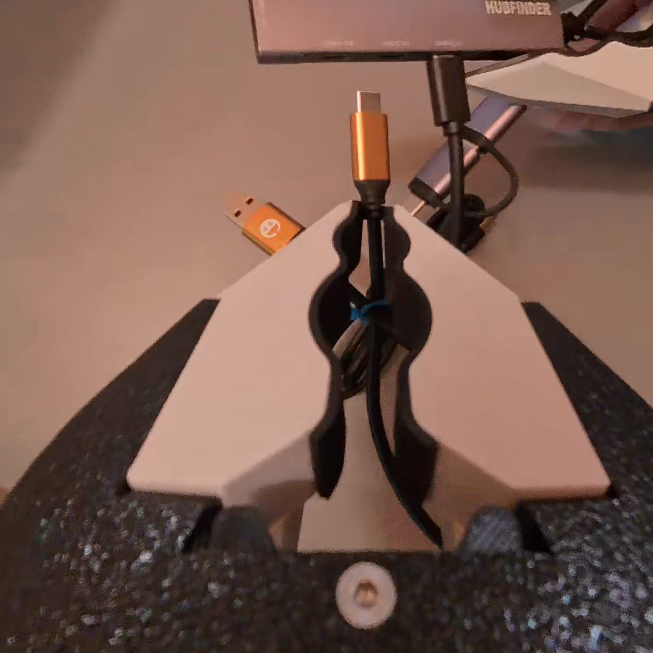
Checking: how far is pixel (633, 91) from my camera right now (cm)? Approximately 14.6 centimetres.
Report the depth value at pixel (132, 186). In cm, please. About 27.3 centimetres.
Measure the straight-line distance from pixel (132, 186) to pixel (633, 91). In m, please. Roughly 0.245 metres in a straight line.
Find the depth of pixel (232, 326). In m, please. It's about 0.093 metres away.
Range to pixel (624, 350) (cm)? Close to 26.3 centimetres.
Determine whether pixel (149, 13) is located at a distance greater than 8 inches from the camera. yes
